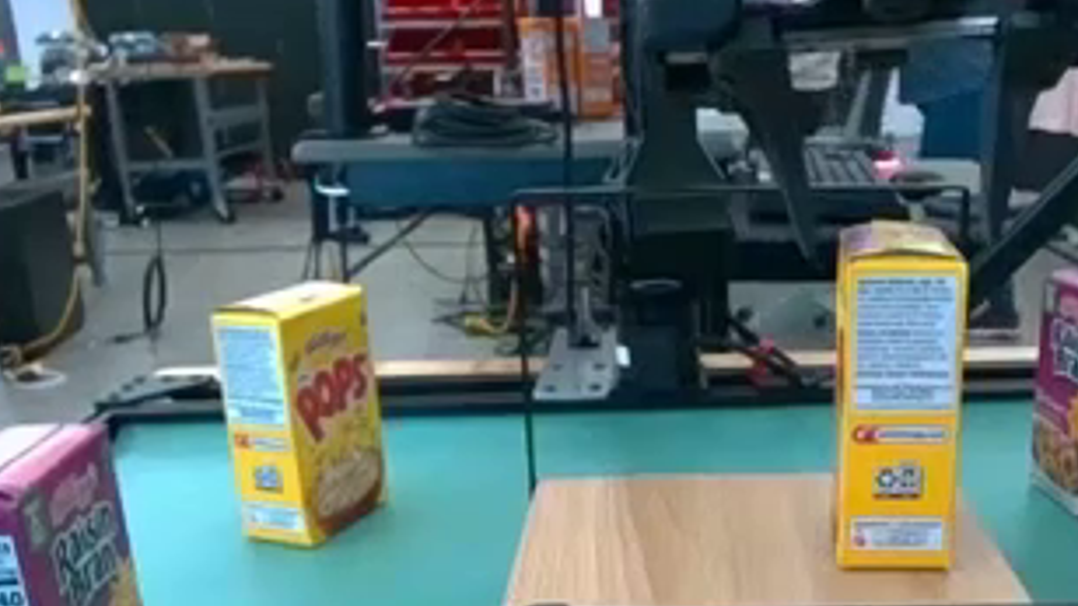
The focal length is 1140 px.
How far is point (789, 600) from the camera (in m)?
0.42
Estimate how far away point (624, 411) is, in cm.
77.5
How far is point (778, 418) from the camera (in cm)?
76.5
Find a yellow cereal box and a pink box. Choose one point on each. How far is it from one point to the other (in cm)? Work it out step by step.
Yellow cereal box: at (292, 334), depth: about 55.9 cm
Pink box: at (1, 537), depth: about 33.3 cm
Offset across the image: about 8.5 cm
Depth offset = 55.9 - 33.3 = 22.6 cm
Total distance = sqrt(offset across the image^2 + depth offset^2) = sqrt(8.5^2 + 22.6^2) = 24.1 cm
